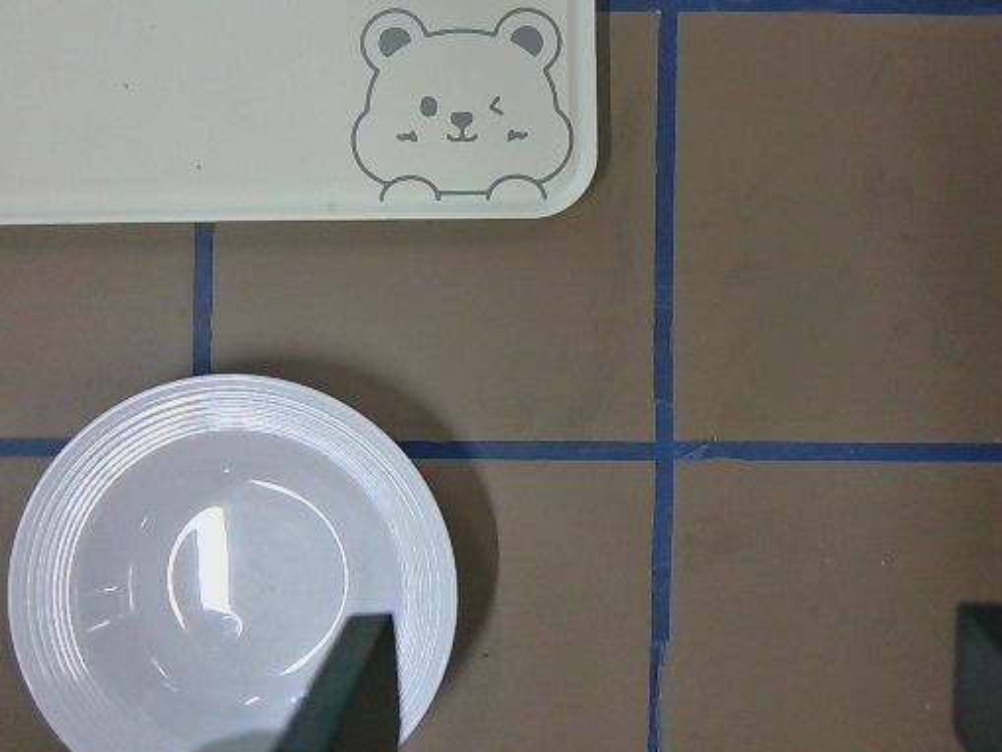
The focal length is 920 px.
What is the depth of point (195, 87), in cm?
48.3
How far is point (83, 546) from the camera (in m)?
0.463
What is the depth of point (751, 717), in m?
0.494
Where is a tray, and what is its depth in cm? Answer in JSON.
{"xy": [262, 22], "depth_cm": 48.3}
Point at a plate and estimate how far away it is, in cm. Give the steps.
Location: (223, 587)
Endpoints: (9, 600), (447, 537)
Size in the image = √((447 − 9)² + (600 − 537)²) = 443 px
Physical size ≈ 22.2 cm
Depth = focal length × physical size ÷ size in the image = 920 × 22.2 ÷ 443 = 46.1 cm
